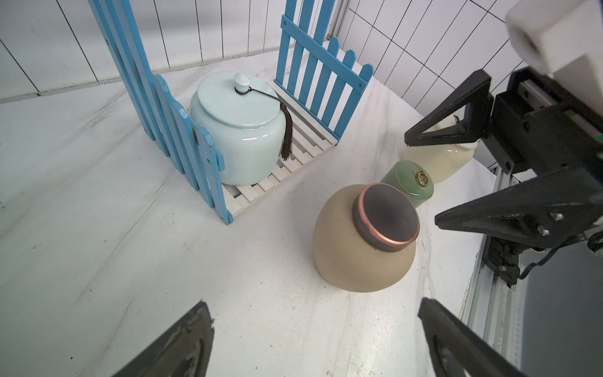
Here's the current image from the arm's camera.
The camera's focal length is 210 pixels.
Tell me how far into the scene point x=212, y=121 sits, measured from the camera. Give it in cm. About 24.2cm.
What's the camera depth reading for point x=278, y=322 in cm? About 26.7cm.
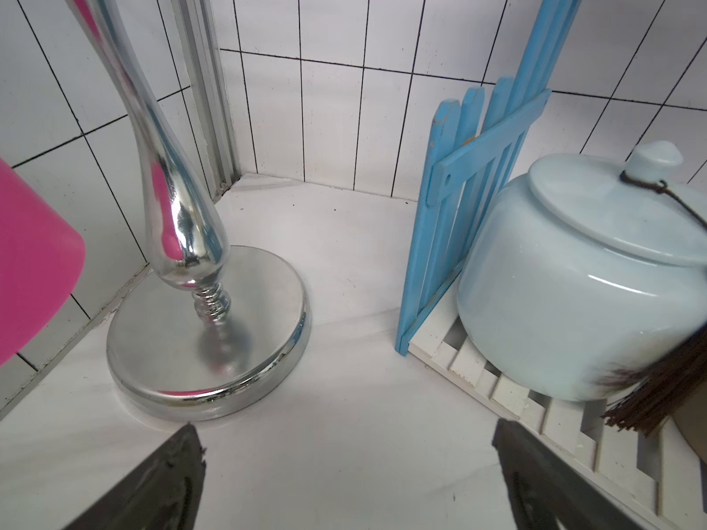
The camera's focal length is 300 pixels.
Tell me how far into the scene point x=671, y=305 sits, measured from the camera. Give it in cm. About 14.2cm.
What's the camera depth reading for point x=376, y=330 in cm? About 24.6cm.
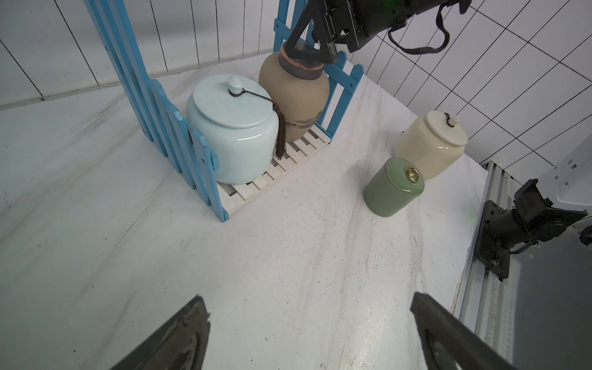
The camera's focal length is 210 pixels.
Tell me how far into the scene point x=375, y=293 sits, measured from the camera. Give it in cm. About 32.7cm.
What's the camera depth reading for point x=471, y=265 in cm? About 41.5cm.
